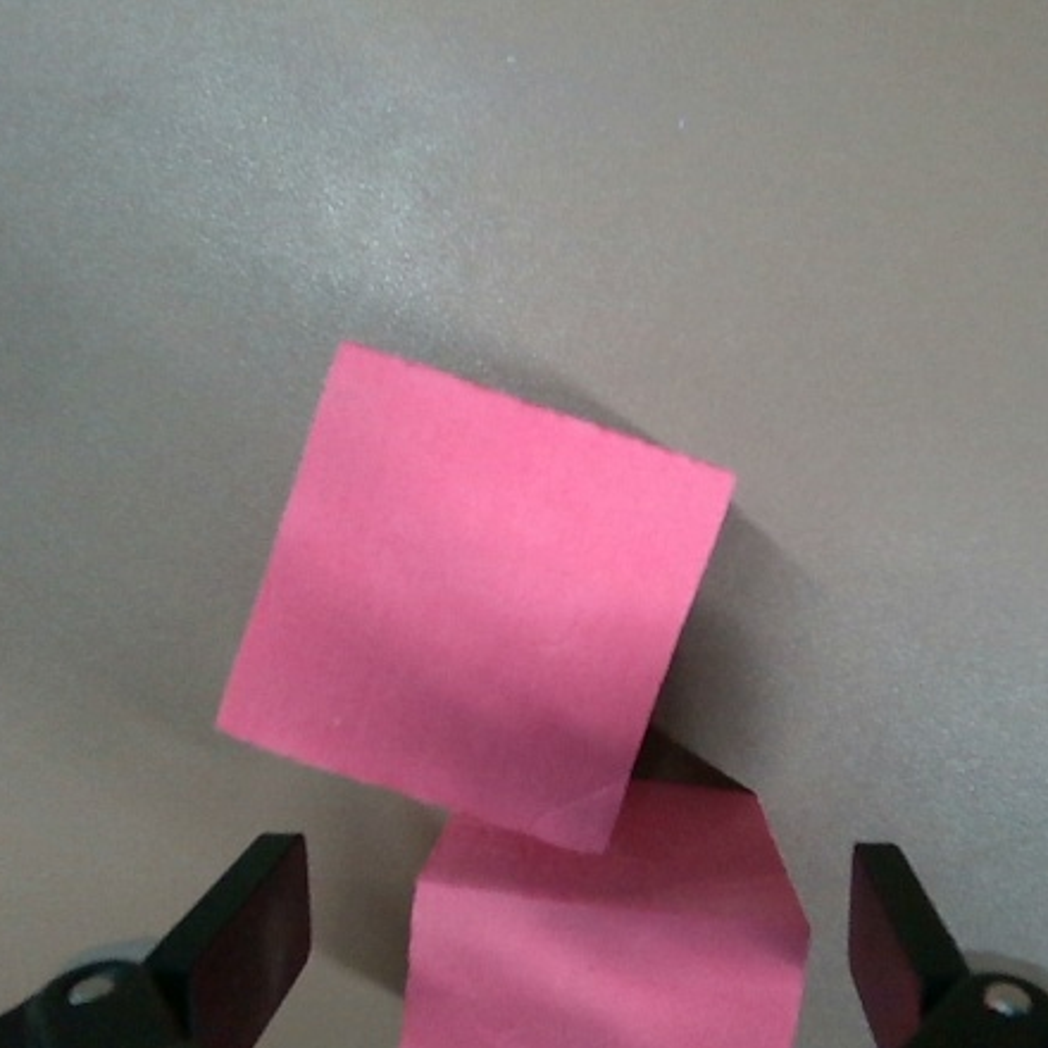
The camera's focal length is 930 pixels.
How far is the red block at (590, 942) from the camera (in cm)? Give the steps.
Actual span ≈ 5.8 cm
Edge pixels: (410, 942), (808, 942)
Span in the image = 808 - 410 = 398 px
Depth = focal length × actual span / span in the image = 930 × 5.8 / 398 = 13.6 cm
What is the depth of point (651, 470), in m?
0.130
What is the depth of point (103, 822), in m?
0.194
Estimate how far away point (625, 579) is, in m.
0.131
